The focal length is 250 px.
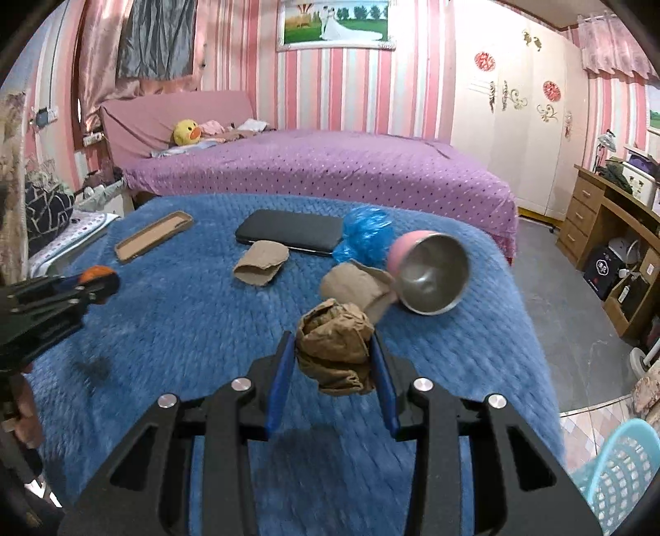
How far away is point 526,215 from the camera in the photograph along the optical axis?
1.940m

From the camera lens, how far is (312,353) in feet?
0.346

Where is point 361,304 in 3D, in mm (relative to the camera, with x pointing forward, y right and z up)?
(203, 25, -27)

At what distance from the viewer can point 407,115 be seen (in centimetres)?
228.9

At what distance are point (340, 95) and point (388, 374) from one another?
2.970 metres

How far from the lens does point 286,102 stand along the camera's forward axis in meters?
2.461

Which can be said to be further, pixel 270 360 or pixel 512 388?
pixel 512 388

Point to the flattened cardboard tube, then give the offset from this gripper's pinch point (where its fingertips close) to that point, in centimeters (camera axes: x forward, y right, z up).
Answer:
(355, 289), offset (8.3, 2.0, 2.1)

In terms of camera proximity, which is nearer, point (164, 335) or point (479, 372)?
point (479, 372)

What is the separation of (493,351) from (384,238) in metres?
0.168

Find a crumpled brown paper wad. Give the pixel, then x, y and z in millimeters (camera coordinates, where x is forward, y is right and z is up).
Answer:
(335, 346), at (106, 2, -33)

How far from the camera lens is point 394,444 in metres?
0.135

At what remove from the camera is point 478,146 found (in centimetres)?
177.8

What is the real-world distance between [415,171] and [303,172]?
0.426m

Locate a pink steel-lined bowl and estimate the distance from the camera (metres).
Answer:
[429,274], 0.267 metres

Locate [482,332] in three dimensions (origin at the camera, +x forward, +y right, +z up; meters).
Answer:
(0.206, 0.144, -0.059)

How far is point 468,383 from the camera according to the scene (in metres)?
0.169

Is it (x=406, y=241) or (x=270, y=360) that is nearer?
(x=270, y=360)

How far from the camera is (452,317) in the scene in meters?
0.225

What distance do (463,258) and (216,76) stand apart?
9.673 feet
